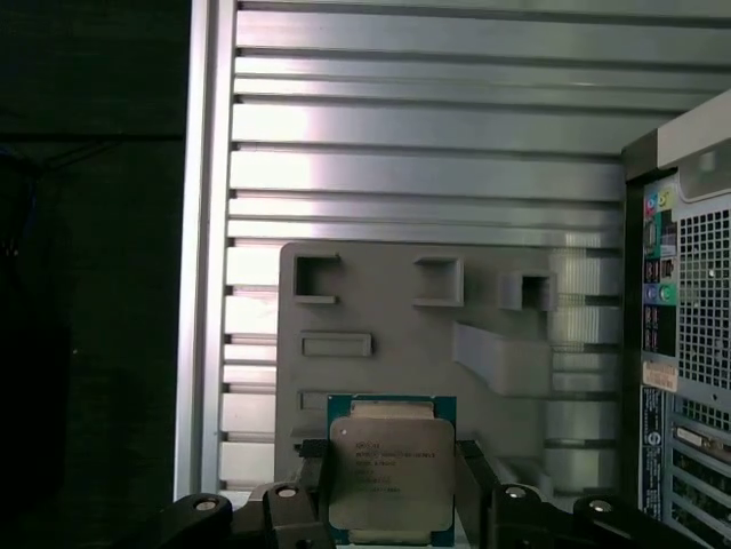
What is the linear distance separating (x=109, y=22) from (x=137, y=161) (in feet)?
1.319

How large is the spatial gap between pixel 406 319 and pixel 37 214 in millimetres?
1253

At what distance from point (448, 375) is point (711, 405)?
6.82 inches

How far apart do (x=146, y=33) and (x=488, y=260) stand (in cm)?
128.8

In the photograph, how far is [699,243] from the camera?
0.299m

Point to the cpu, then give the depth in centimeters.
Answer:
(392,458), 15.1 centimeters

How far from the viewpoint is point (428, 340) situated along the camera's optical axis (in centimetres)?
36.7

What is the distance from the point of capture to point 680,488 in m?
0.332

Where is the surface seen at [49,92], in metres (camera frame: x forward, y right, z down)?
(1.224, -0.856, -0.511)

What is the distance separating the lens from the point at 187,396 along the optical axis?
0.369 m

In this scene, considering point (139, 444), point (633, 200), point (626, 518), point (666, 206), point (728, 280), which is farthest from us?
point (139, 444)

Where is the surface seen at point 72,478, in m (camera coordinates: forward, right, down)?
(1.173, -0.761, 0.522)

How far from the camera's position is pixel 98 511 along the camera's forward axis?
1.172 m

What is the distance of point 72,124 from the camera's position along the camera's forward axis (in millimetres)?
1218

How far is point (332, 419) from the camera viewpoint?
0.514 ft

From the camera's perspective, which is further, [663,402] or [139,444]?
[139,444]

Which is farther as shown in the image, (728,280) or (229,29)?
(229,29)

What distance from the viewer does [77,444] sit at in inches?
46.27
